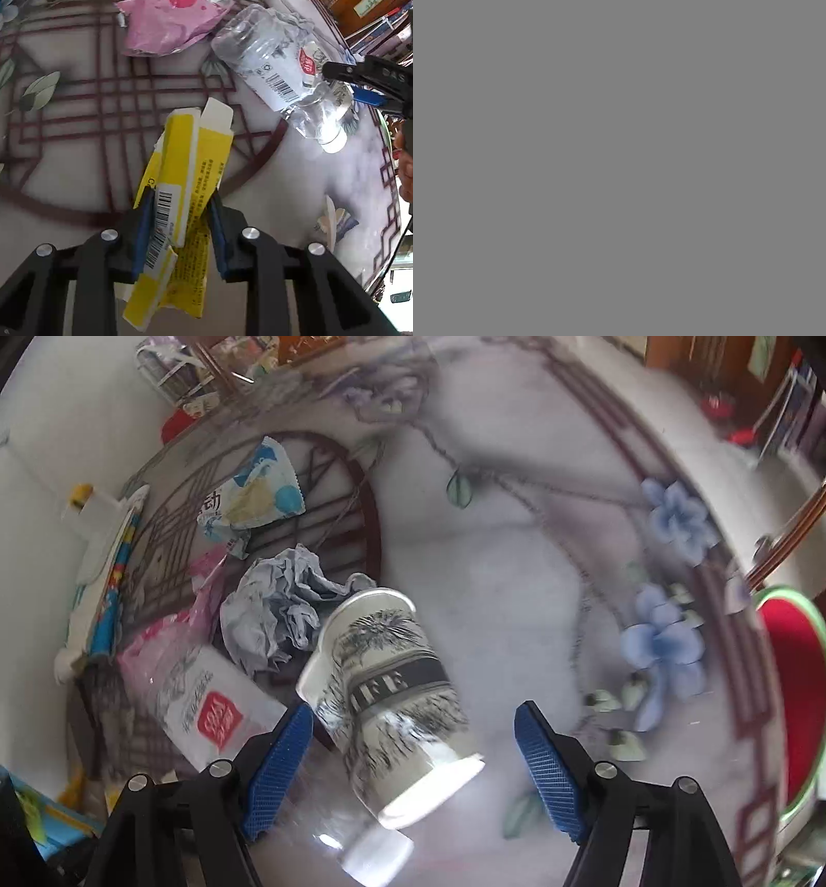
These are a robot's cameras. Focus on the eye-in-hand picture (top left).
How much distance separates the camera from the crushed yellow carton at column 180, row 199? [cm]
That's 10.4 cm.

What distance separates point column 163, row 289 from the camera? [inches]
I'd estimate 4.0 in.

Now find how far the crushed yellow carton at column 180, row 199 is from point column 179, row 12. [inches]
approx 5.8 in

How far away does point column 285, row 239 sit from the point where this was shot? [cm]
The camera is 19.1 cm from point column 285, row 239.

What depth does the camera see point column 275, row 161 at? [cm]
About 20.0 cm from the camera.

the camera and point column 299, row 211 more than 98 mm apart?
Yes.

